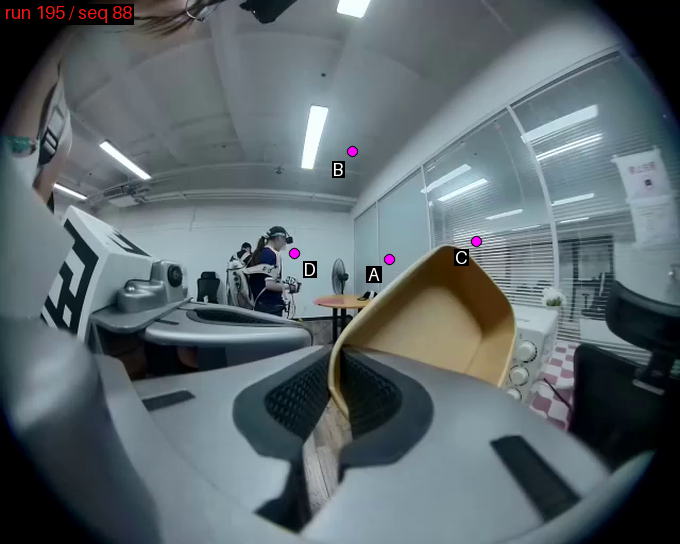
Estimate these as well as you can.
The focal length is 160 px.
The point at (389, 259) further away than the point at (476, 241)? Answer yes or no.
yes
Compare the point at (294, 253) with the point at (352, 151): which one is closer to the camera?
the point at (352, 151)
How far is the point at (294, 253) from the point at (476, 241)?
3.05 m
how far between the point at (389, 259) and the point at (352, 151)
2.11 m
